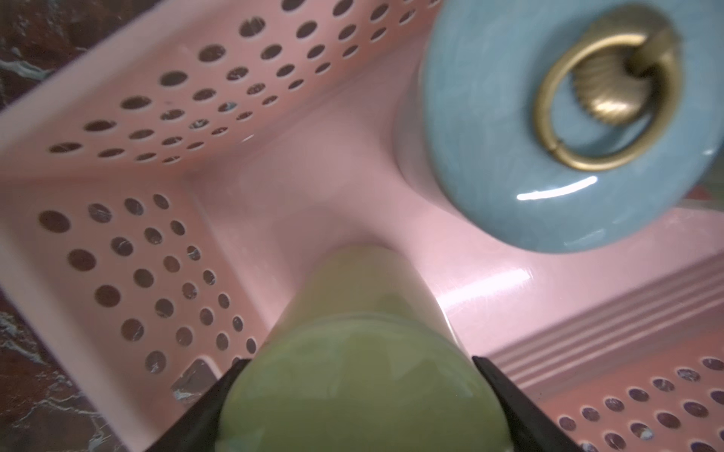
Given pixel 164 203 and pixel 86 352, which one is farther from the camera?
pixel 164 203

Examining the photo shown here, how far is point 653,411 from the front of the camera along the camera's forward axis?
0.14 m

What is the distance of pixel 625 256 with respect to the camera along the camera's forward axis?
158 millimetres

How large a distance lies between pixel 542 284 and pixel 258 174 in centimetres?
18.8

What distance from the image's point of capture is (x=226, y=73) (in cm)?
8.9

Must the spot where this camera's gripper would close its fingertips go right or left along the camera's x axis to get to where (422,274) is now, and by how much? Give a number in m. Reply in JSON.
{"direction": "right", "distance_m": 0.039}

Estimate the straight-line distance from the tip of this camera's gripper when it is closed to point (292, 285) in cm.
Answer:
8.2

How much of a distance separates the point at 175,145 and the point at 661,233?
27.6 cm

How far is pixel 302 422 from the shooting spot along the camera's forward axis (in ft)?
0.20

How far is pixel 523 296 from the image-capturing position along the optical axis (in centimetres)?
16.4

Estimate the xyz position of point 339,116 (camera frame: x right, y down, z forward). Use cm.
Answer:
(-1.2, -5.7, 14.2)

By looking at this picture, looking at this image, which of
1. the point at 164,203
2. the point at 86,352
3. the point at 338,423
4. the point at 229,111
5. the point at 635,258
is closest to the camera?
the point at 338,423

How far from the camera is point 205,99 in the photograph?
9.7 centimetres

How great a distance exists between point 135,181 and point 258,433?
0.397ft

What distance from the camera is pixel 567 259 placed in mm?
159

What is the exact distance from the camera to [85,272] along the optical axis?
0.09 meters

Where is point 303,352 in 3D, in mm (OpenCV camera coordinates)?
(-14, 30, 63)

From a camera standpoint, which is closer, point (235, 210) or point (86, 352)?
point (86, 352)

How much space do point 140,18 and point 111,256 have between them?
8.4cm

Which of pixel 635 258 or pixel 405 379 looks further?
pixel 635 258

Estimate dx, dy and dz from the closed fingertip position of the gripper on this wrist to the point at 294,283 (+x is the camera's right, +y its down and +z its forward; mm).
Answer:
(-43, -15, 68)

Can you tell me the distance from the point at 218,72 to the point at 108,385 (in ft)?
0.35

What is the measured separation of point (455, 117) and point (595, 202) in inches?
1.54

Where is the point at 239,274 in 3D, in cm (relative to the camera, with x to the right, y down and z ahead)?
(-7.7, 3.0, 16.1)

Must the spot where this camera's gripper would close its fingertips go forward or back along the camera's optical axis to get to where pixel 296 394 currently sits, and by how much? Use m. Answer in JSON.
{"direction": "back", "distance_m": 0.034}

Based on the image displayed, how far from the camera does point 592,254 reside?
0.16 m

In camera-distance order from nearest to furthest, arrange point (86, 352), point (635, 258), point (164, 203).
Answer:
1. point (86, 352)
2. point (164, 203)
3. point (635, 258)
